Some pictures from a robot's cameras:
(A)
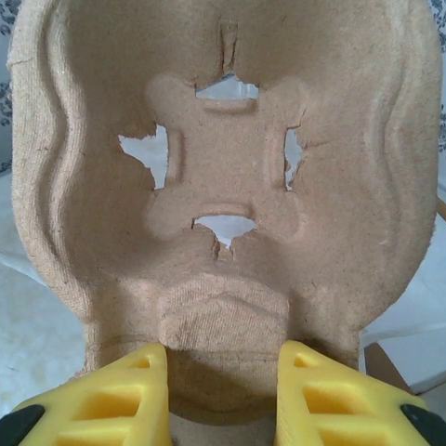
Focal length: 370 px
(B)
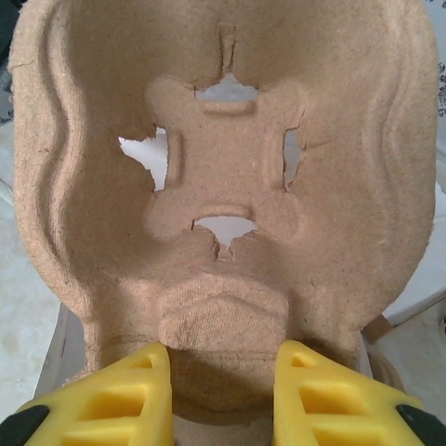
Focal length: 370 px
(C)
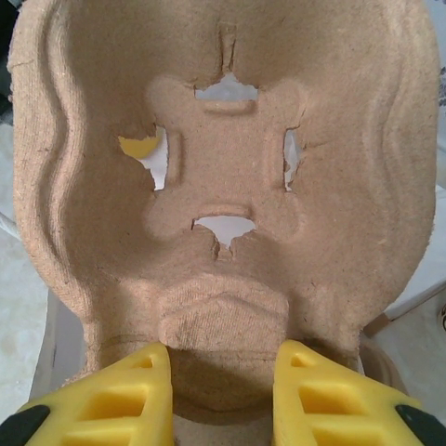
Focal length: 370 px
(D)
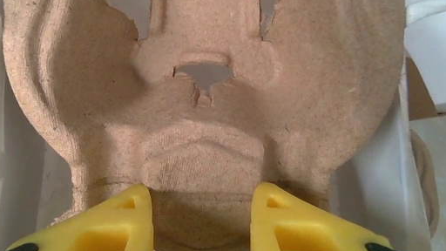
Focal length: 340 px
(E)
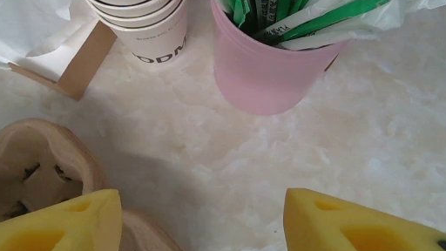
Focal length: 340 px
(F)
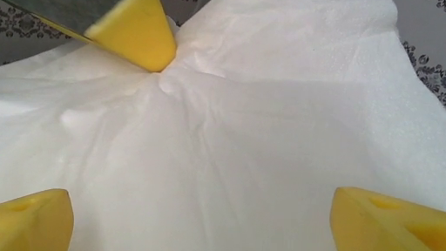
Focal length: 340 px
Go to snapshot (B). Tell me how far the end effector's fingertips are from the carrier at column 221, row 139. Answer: 7.6 cm
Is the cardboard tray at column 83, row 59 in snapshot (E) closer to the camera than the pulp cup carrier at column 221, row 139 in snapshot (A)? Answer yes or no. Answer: No
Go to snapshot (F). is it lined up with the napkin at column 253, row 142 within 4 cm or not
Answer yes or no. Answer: Yes
